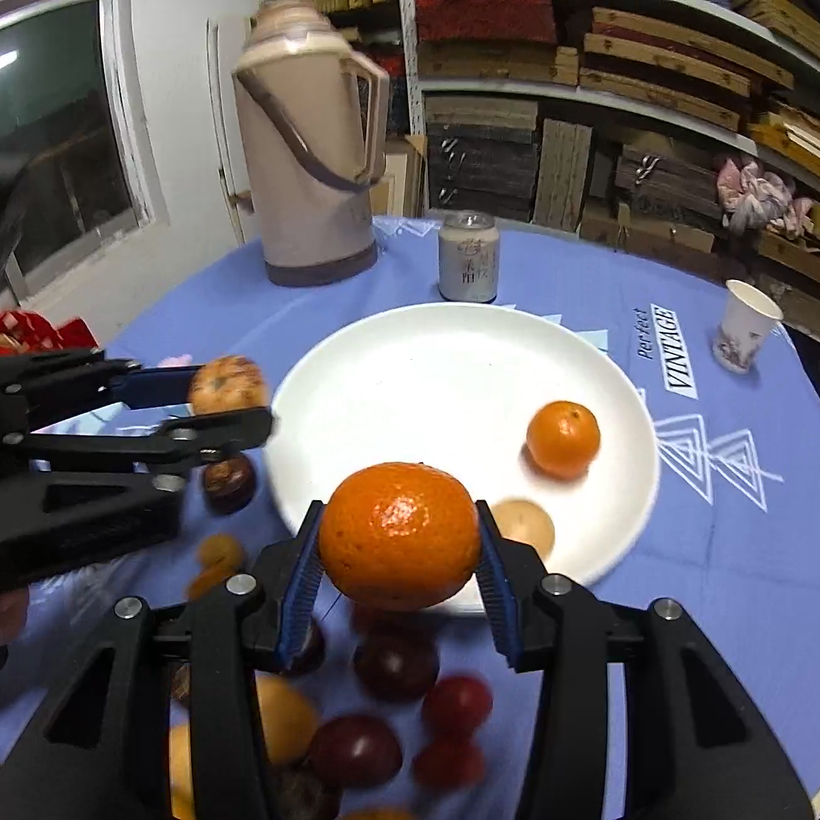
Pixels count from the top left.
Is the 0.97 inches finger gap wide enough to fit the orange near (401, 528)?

Nope.

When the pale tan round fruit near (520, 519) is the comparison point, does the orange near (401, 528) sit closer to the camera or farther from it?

Closer.

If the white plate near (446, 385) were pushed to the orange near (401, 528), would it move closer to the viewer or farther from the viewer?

Closer.

